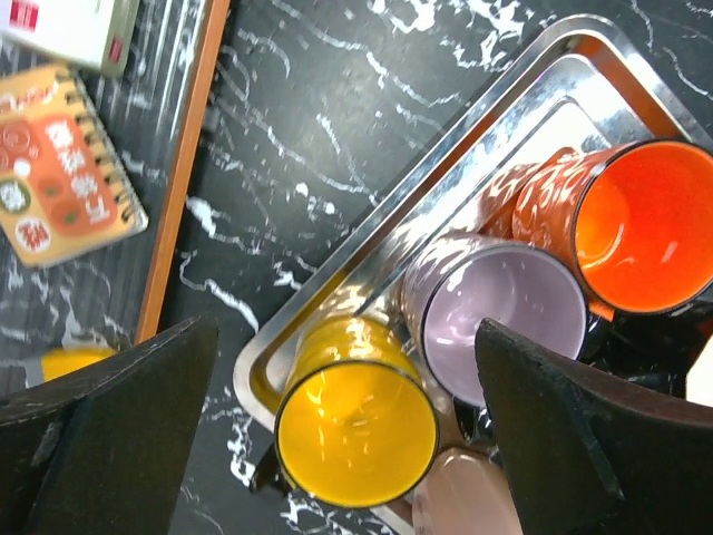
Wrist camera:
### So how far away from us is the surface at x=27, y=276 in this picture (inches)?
11.6 inches

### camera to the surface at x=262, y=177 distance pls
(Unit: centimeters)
28.9 centimeters

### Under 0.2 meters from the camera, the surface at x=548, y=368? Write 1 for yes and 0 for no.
1

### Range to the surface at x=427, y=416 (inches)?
9.4 inches

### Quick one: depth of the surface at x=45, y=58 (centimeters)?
25.7 centimeters

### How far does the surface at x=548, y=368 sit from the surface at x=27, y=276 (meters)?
0.330 meters

